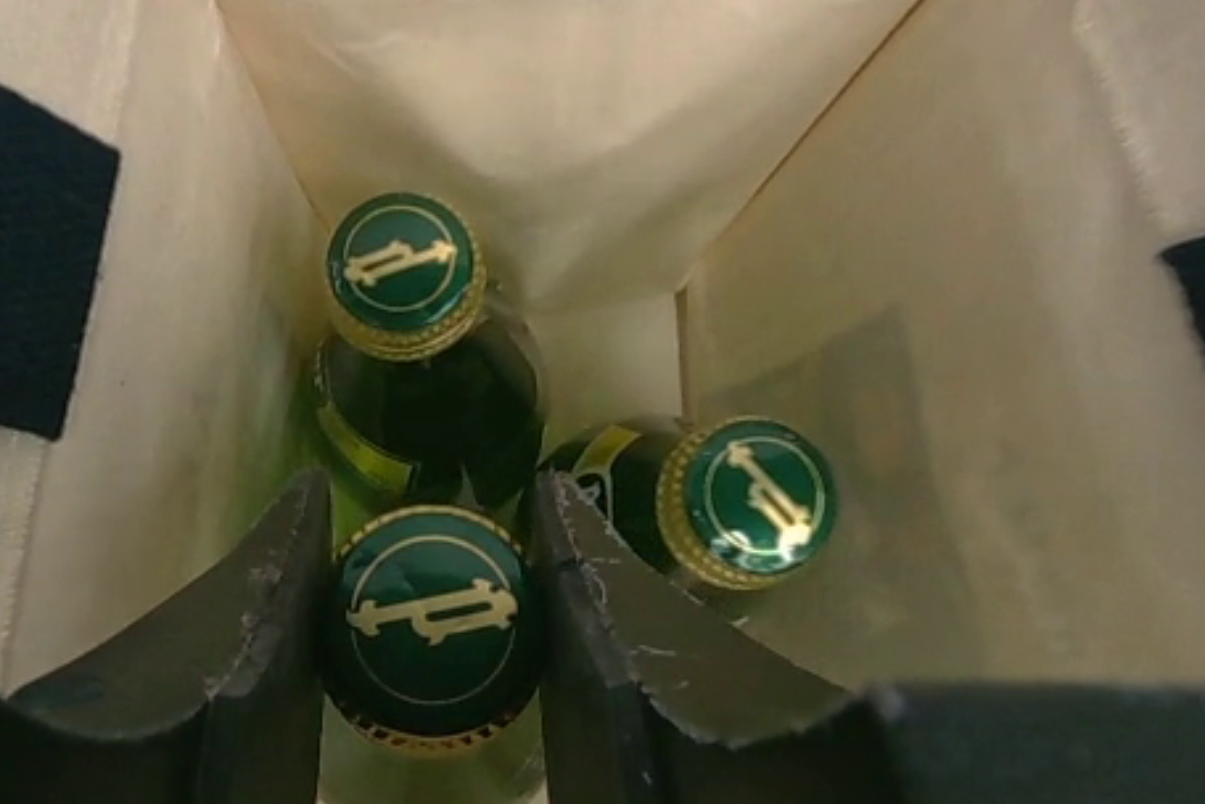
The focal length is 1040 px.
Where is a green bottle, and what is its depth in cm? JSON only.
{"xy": [432, 625], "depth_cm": 11.2}
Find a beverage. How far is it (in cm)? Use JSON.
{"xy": [725, 506], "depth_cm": 16.4}
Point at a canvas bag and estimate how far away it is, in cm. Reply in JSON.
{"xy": [825, 64], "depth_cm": 18.1}
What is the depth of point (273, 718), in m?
0.093
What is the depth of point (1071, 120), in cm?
13.9
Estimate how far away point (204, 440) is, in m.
0.179
